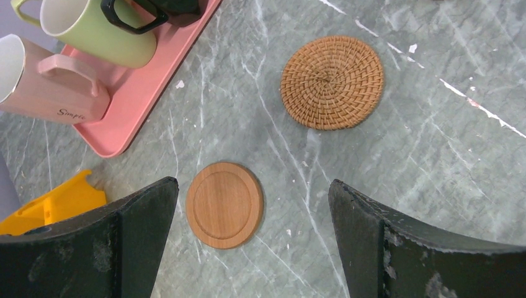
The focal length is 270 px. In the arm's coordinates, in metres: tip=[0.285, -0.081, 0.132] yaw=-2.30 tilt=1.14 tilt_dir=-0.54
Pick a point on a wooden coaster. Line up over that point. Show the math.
Wooden coaster: at (225, 195)
Going straight down, the gripper lands at: (302, 194)
Error right in the picture ≈ -0.081 m
Error up in the picture ≈ 0.000 m
Picture right, in the arm's axes = (cos(yaw), sin(yaw)) = (cos(-2.30), sin(-2.30)) = (-0.666, -0.746)
Picture up, in the arm's axes = (-sin(yaw), cos(yaw)) = (0.746, -0.666)
Move = error right × picture right + error up × picture up = -0.081 × (-0.666, -0.746) + 0.000 × (0.746, -0.666) = (0.054, 0.060) m
New position = tip + move = (0.285, -0.081) + (0.054, 0.060) = (0.339, -0.021) m
Distance to move = √(0.054² + 0.060²) = 0.081 m
Lined up to begin with (within 0.02 m)? 0.081 ≥ 0.02, so no
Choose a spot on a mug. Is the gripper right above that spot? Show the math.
Mug: at (53, 91)
Going straight down, the gripper lands at: (302, 194)
Error right in the picture ≈ -0.260 m
Error up in the picture ≈ 0.111 m
Picture right, in the arm's axes = (cos(yaw), sin(yaw)) = (cos(-2.30), sin(-2.30)) = (-0.666, -0.746)
Picture up, in the arm's axes = (-sin(yaw), cos(yaw)) = (0.746, -0.666)
Move = error right × picture right + error up × picture up = -0.260 × (-0.666, -0.746) + 0.111 × (0.746, -0.666) = (0.256, 0.120) m
New position = tip + move = (0.285, -0.081) + (0.256, 0.120) = (0.541, 0.039) m
Distance to move = √(0.256² + 0.120²) = 0.283 m
Lined up (within 0.02 m)? 0.283 ≥ 0.02, so no
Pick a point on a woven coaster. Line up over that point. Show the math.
Woven coaster: at (331, 86)
Going straight down, the gripper lands at: (302, 194)
Error right in the picture ≈ 0.033 m
Error up in the picture ≈ 0.103 m
Picture right, in the arm's axes = (cos(yaw), sin(yaw)) = (cos(-2.30), sin(-2.30)) = (-0.666, -0.746)
Picture up, in the arm's axes = (-sin(yaw), cos(yaw)) = (0.746, -0.666)
Move = error right × picture right + error up × picture up = 0.033 × (-0.666, -0.746) + 0.103 × (0.746, -0.666) = (0.055, -0.093) m
New position = tip + move = (0.285, -0.081) + (0.055, -0.093) = (0.340, -0.174) m
Distance to move = √(0.055² + (-0.093)²) = 0.108 m
Lined up to begin with (within 0.02 m)? 0.108 ≥ 0.02, so no
